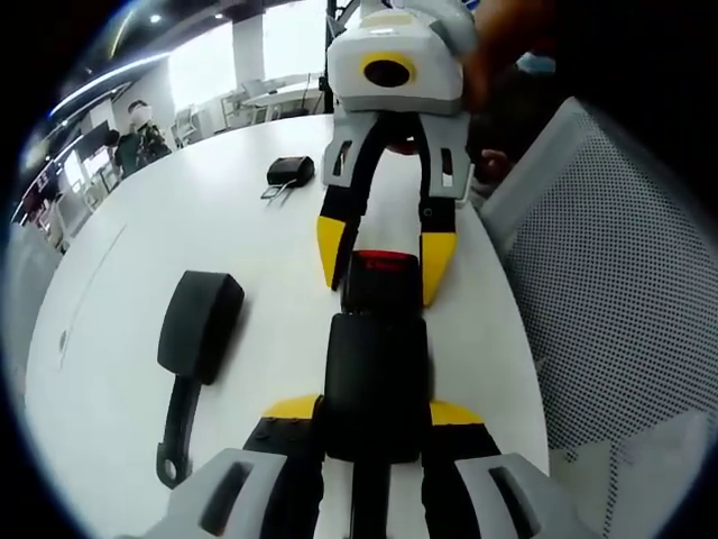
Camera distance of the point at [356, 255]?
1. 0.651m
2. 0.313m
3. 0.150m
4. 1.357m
3
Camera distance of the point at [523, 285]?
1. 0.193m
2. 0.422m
1
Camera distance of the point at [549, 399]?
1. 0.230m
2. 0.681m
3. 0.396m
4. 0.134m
4
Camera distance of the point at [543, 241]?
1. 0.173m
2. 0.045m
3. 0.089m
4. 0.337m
1
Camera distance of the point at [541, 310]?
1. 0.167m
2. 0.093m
1
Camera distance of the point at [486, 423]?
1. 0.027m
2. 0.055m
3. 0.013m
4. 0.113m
4
